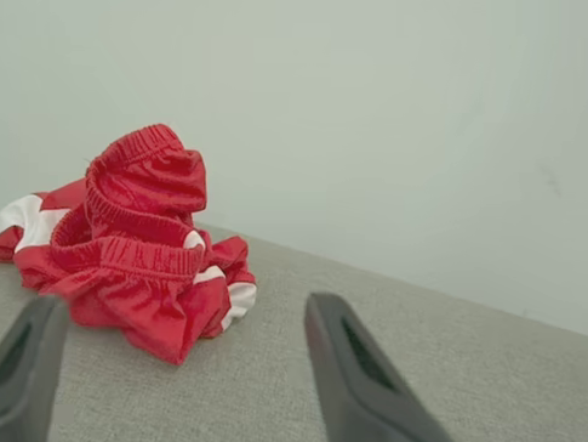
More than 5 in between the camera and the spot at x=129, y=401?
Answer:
yes
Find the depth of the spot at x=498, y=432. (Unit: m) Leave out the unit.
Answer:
0.344
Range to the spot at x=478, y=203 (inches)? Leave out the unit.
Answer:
28.2
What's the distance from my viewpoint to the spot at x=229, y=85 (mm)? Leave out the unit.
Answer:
699
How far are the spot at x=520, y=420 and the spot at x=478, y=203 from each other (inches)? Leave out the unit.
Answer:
15.2
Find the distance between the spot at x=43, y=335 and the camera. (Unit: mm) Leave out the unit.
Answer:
86
